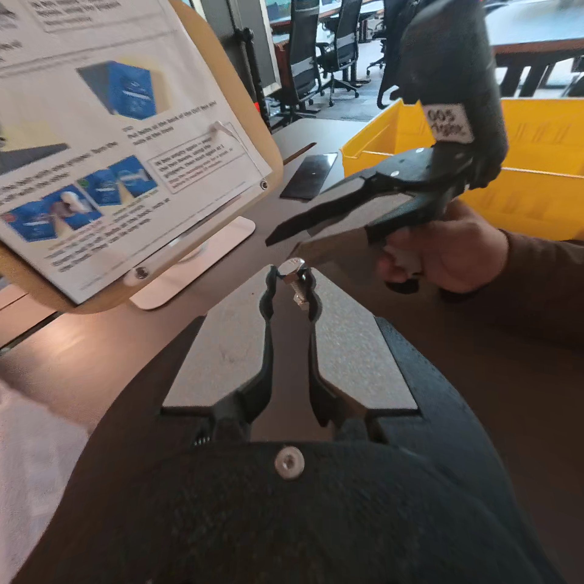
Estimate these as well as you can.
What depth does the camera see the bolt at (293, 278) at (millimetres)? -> approximately 139 mm
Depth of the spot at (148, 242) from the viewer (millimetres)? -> approximately 262 mm
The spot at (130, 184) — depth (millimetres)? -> approximately 256 mm
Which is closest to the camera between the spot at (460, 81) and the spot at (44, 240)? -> the spot at (460, 81)
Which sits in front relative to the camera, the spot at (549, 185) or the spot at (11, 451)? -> the spot at (11, 451)
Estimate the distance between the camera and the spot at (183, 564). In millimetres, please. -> approximately 38 mm
